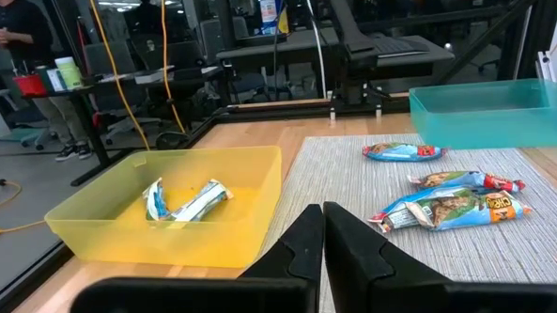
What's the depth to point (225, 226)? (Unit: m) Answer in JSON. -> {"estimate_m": 0.30}
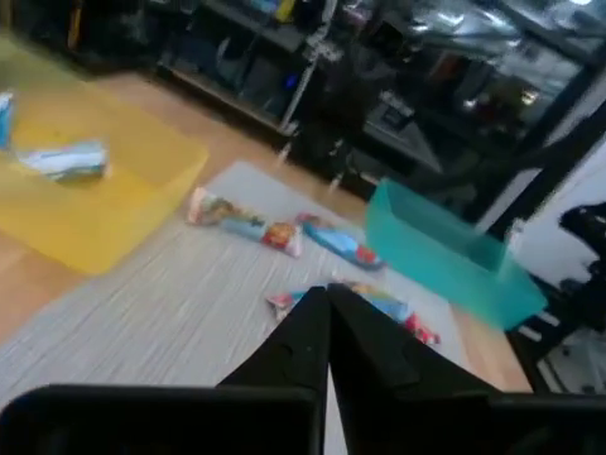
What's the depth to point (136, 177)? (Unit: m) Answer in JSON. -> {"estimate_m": 0.44}
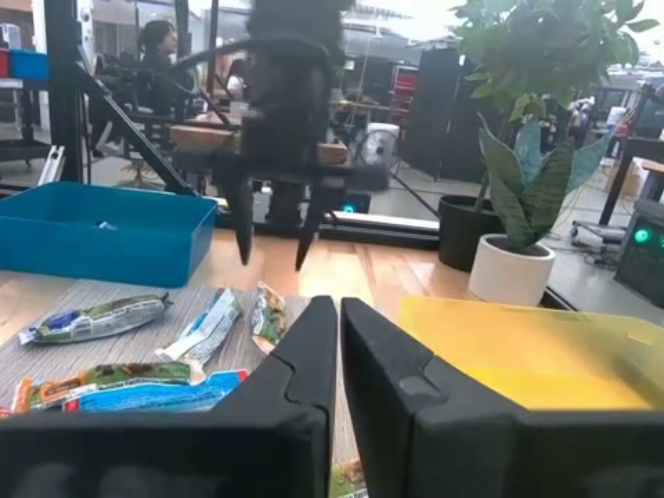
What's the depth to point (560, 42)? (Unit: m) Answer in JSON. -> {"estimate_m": 0.58}
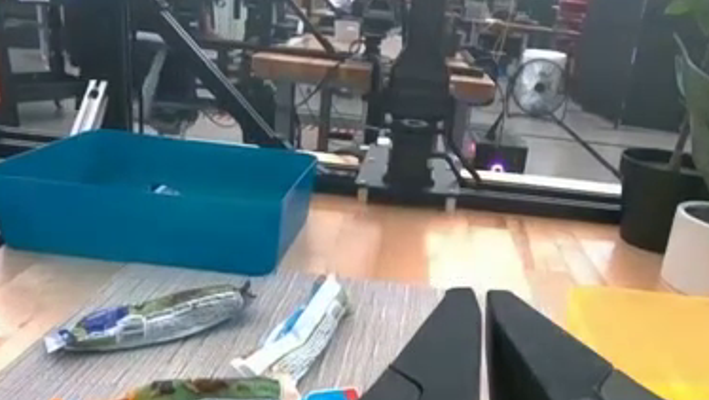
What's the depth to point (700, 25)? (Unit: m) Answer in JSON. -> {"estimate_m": 0.58}
